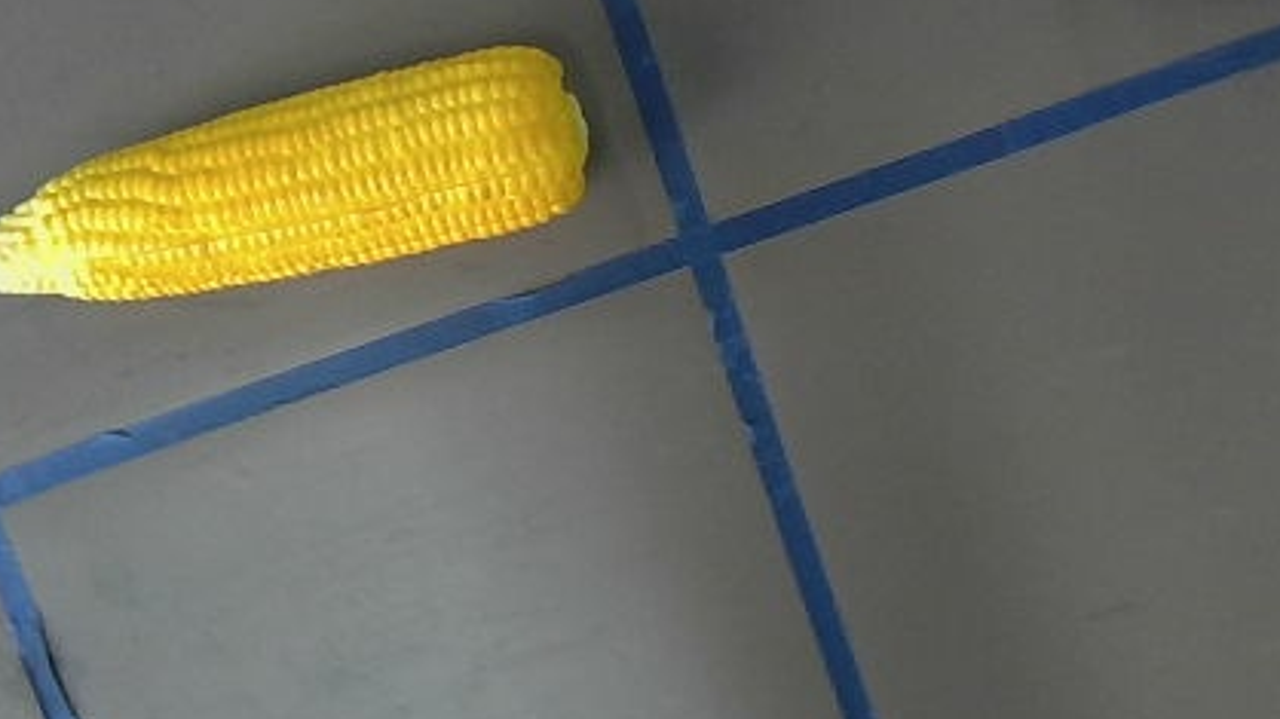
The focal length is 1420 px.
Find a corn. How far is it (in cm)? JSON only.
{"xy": [460, 148], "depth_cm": 38.3}
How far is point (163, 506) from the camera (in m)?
0.443
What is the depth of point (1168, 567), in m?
0.446
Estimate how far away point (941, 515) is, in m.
0.444
